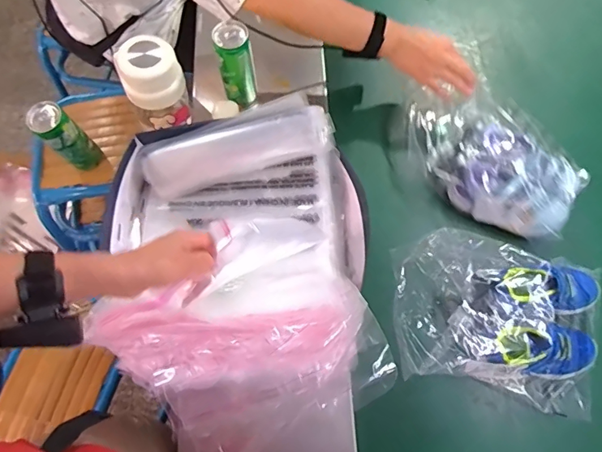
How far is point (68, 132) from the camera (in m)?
0.750
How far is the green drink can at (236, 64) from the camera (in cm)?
75.8
